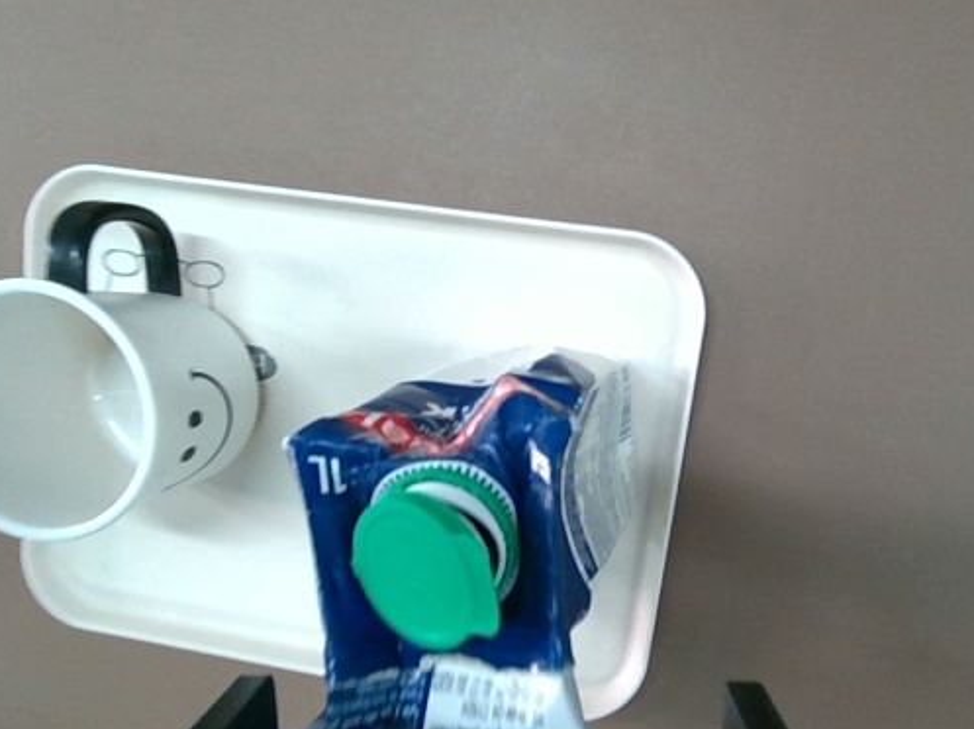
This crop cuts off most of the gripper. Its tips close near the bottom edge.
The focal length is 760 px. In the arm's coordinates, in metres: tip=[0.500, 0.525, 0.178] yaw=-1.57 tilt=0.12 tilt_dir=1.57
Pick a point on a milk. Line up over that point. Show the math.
Milk: at (451, 579)
Where the gripper would land: (507, 700)
Offset right in the image ≈ -0.006 m
Offset up in the image ≈ 0.035 m
Image right, in the arm's axes = (cos(yaw), sin(yaw)) = (cos(-1.57), sin(-1.57)) = (0.001, -1.000)
Image up, in the arm's axes = (-sin(yaw), cos(yaw)) = (1.000, 0.001)
Move = offset right × image right + offset up × image up = -0.006 × (0.001, -1.000) + 0.035 × (1.000, 0.001) = (0.035, 0.006) m
Target = tip + move = (0.500, 0.525) + (0.035, 0.006) = (0.535, 0.531) m
Distance to move = √(0.035² + 0.006²) = 0.036 m
Lined up before moving (within 0.02 m)? 0.036 ≥ 0.02, so no
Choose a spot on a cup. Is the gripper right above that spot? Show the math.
Cup: at (93, 408)
Where the gripper would land: (507, 700)
Offset right in the image ≈ -0.206 m
Offset up in the image ≈ 0.050 m
Image right, in the arm's axes = (cos(yaw), sin(yaw)) = (cos(-1.57), sin(-1.57)) = (0.001, -1.000)
Image up, in the arm's axes = (-sin(yaw), cos(yaw)) = (1.000, 0.001)
Move = offset right × image right + offset up × image up = -0.206 × (0.001, -1.000) + 0.050 × (1.000, 0.001) = (0.050, 0.206) m
Target = tip + move = (0.500, 0.525) + (0.050, 0.206) = (0.550, 0.731) m
Distance to move = √(0.050² + 0.206²) = 0.212 m
Lined up (within 0.02 m)? 0.212 ≥ 0.02, so no
